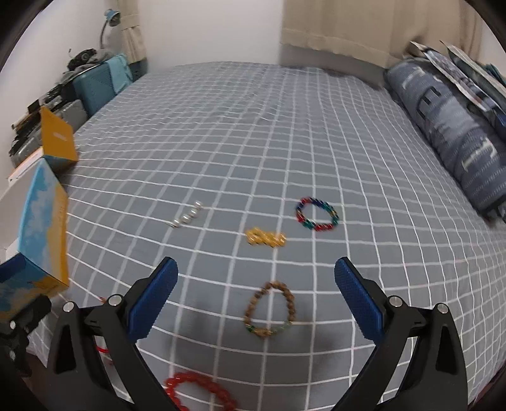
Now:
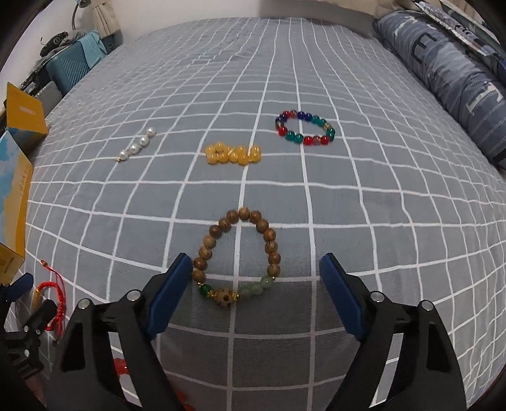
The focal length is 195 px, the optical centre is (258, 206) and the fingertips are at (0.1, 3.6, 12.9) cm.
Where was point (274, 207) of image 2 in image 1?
[293, 280]
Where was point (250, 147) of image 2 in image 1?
[278, 233]
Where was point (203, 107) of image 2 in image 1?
[238, 185]
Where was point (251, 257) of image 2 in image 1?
[278, 310]
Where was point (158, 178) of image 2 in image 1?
[211, 250]
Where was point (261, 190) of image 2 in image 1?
[286, 268]
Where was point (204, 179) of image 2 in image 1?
[247, 256]
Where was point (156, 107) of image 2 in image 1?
[196, 173]
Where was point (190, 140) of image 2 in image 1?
[232, 219]
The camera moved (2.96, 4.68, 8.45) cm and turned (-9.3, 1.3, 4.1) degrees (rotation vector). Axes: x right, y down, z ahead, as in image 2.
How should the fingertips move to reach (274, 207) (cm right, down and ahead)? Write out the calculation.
In image 1: (293, 280)
Lens distortion: too large to triangulate
Depth ≈ 14.2 cm
Right of the camera = (x - centre x) · depth / focal length = (274 - 258) · 14.2 / 195 = 1.2 cm
Down from the camera = (y - centre y) · depth / focal length = (207 - 206) · 14.2 / 195 = 0.1 cm
Offset = (right, down, depth) - fingertips = (1.2, 0.1, 14.2) - (0.1, 3.6, 12.9) = (1.1, -3.5, 1.3) cm
Between the fingers? no
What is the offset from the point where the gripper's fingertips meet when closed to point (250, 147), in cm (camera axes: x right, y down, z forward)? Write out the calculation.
In image 1: (278, 233)
Lens distortion: small
Without the rotation = (278, 233) rotated by (9.3, -1.3, -4.1) degrees = (274, 200)
Disparity in y = 200 - 147 = 53 px
Pixels from centre = 200 - 206 = -6 px
Depth = (focal length · move down - pixels from centre · move ahead) / disparity = (195 · 4.68 - (-6) · 8.45) / 53 = (912.6 - (-50.7)) / 53 = 963.3 / 53 = 18.2 cm
Right of the camera ≈ -0.7 cm
Down from the camera ≈ -5.7 cm
Offset = (right, down, depth) - fingertips = (-0.7, -5.7, 18.2) - (0.1, 3.6, 12.9) = (-0.8, -9.3, 5.3) cm
Between the fingers? no
